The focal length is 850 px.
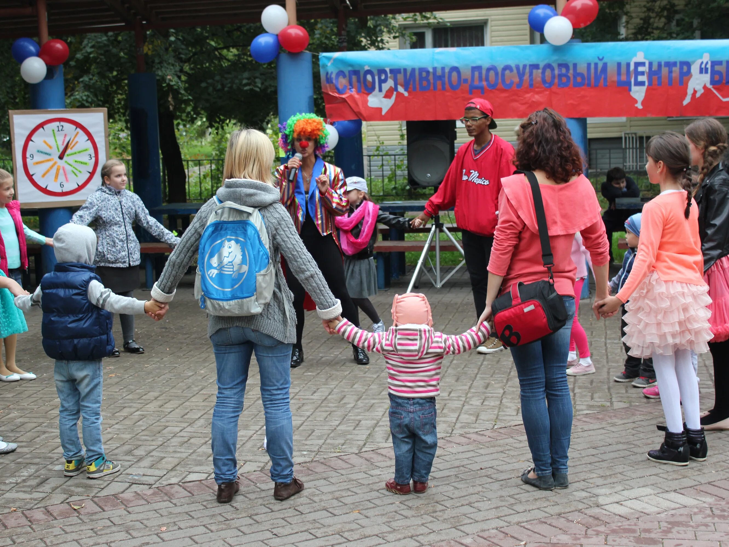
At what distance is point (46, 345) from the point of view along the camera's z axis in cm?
438

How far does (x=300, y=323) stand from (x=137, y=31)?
22.0 feet

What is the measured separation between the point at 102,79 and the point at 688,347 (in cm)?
1101

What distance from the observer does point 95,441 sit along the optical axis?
14.7ft

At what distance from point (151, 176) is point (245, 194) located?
8.92 meters

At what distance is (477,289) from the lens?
6.87 metres

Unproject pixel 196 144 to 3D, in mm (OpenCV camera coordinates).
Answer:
(-6161, -4705, 30924)

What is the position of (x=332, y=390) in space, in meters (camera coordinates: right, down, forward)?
(-0.23, 0.86, 6.20)

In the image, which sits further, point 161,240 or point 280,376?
point 161,240

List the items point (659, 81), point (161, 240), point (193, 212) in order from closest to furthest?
point (161, 240) → point (659, 81) → point (193, 212)

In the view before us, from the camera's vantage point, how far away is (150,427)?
17.7 ft

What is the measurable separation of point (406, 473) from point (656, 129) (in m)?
21.6

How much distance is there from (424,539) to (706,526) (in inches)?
49.1

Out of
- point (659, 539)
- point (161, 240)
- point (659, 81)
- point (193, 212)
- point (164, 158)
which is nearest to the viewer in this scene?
point (659, 539)

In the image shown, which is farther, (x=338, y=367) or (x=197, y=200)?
(x=197, y=200)

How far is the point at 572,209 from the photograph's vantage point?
13.1ft

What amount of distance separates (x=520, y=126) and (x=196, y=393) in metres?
3.21

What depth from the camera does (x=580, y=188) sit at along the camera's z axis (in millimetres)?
4035

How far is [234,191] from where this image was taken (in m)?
3.95

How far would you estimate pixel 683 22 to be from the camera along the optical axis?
16.9 metres

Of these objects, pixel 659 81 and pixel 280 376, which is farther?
pixel 659 81

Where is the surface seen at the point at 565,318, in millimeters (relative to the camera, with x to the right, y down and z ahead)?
(906, 204, 3839)

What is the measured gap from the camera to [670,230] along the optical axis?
4.49 metres
